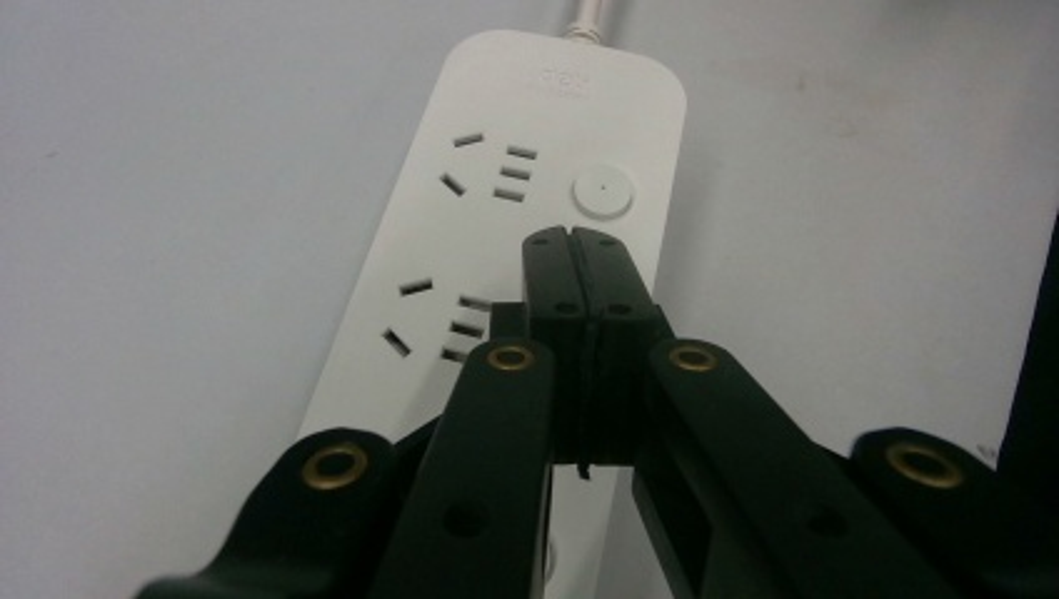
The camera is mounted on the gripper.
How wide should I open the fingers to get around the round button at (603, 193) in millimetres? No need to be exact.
15 mm.
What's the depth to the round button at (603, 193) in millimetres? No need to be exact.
133 mm.
